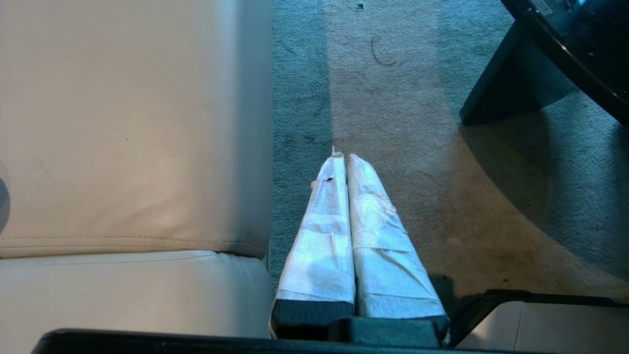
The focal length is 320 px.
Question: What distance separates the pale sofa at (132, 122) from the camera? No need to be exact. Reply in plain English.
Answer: I'd say 26 cm.

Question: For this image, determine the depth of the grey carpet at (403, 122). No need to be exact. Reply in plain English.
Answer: Roughly 73 cm.

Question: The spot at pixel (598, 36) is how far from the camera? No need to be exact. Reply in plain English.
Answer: About 28 cm.

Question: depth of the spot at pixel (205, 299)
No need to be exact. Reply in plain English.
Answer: The camera is 24 cm from the spot at pixel (205, 299).

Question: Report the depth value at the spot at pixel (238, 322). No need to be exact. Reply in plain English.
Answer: I'd say 25 cm.

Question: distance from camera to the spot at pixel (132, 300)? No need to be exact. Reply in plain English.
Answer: 23 cm.

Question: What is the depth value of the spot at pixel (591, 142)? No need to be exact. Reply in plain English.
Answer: The spot at pixel (591, 142) sits about 70 cm away.

